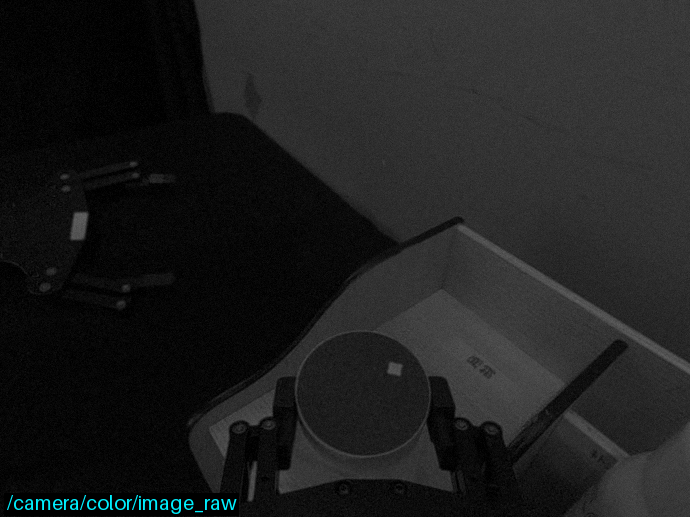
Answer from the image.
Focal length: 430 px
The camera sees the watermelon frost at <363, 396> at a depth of 14.8 cm.
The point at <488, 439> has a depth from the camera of 13.1 cm.
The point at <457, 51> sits 31.4 cm from the camera.
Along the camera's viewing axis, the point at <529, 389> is 23.2 cm out.
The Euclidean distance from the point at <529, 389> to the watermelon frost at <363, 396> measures 13.0 cm.
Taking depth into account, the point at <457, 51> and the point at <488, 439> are 28.2 cm apart.
